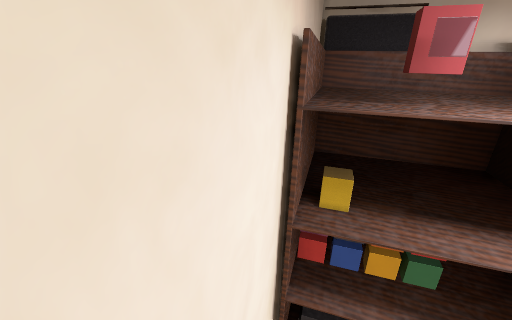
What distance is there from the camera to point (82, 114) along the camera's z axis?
0.219m

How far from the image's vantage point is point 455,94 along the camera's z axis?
1997mm

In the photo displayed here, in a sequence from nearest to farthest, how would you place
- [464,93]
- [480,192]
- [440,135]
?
[480,192] < [464,93] < [440,135]

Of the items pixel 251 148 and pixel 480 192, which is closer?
pixel 251 148

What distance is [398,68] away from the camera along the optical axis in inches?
85.77

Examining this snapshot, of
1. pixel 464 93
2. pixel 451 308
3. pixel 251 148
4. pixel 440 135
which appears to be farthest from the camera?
pixel 440 135

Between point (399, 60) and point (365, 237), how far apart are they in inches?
66.39

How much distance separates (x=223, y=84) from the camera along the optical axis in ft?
1.593

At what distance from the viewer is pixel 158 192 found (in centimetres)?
33.5

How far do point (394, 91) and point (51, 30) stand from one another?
2421mm

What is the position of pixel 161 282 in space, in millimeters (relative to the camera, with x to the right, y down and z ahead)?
(-143, 185, 370)

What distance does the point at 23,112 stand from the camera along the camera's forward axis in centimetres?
17.7

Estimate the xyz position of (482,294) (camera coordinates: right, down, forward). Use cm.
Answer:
(154.3, 91.6, 166.6)

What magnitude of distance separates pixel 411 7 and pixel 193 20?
257.3 centimetres

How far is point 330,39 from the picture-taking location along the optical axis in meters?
2.288

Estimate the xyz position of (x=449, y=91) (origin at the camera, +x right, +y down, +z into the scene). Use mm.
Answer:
(1679, -594, 2123)

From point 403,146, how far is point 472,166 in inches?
23.96

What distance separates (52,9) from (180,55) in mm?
167

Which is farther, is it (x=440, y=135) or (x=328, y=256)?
(x=440, y=135)

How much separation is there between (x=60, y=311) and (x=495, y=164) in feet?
9.666

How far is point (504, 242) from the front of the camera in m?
1.302

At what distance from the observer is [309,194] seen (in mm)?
1743

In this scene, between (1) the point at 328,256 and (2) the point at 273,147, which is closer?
(2) the point at 273,147
